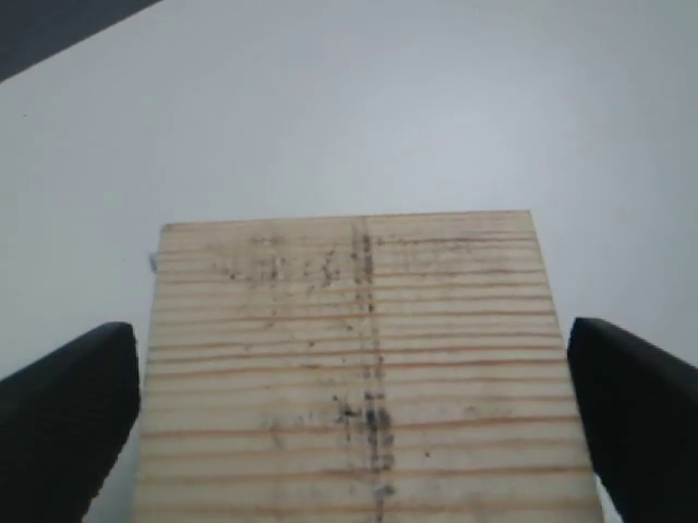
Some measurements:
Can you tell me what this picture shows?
A pale wooden block with brownish grain lines and dark smudges sits between two black gripper fingers, above a plain whitish surface.
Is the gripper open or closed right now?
Open, fingers spread apart
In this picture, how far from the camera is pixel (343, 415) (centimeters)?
9.7 cm
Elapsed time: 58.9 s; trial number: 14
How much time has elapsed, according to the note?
58.9 s
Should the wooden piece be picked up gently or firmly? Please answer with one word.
Firmly
